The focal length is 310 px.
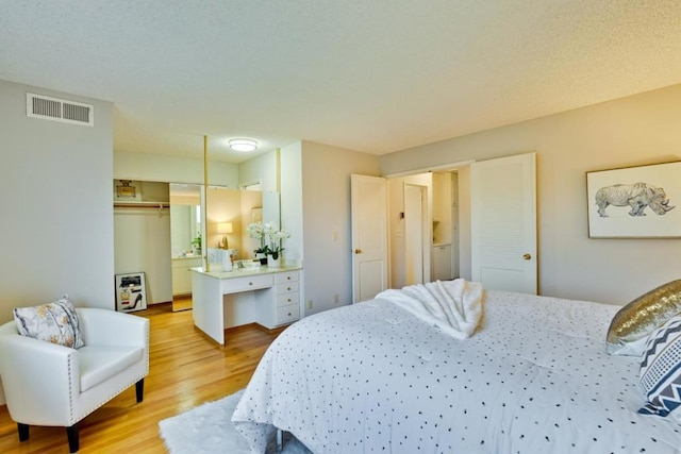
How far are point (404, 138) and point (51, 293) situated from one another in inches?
157

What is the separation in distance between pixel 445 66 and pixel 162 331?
14.1ft

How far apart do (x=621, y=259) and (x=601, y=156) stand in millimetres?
992

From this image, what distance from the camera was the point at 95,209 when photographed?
2701mm

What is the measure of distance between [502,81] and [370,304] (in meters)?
2.07

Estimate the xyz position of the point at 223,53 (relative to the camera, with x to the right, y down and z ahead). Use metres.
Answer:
(-0.77, -1.15, 2.05)

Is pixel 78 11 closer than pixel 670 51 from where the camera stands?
Yes

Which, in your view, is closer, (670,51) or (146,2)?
(146,2)

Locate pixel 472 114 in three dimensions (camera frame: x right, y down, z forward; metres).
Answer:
(1.38, -1.18, 3.23)

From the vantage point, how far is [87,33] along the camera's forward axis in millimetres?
1818

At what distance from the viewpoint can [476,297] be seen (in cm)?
208

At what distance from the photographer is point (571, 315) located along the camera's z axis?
6.13 ft

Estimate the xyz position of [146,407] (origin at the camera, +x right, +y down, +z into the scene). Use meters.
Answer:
(-1.43, 1.33, 2.27)

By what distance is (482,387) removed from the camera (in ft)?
3.57

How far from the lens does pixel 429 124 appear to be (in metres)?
3.55

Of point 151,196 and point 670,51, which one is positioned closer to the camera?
point 670,51

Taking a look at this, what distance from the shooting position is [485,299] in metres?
2.27

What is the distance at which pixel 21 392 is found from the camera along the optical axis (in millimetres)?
1838

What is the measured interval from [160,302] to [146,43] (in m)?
4.48

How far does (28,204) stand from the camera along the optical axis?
2.43 m

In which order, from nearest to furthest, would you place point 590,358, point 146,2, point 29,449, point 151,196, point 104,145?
point 590,358 → point 146,2 → point 29,449 → point 104,145 → point 151,196

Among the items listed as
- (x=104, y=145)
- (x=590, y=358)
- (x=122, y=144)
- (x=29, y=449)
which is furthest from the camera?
(x=122, y=144)

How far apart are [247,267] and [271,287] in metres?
0.56
